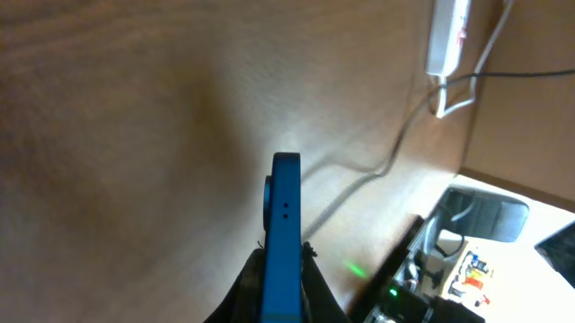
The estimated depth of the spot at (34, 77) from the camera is 11.3 cm.
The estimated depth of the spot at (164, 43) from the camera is 14.5 cm.
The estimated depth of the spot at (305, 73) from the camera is 22.7 cm.
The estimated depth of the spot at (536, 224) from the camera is 230.5 cm.
